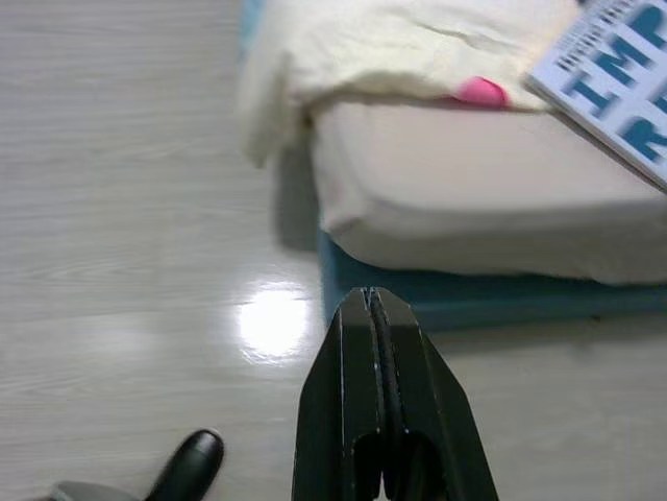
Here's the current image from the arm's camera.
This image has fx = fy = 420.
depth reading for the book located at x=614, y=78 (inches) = 13.8
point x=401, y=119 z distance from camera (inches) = 14.4
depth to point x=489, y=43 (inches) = 14.3
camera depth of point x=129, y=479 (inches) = 23.9
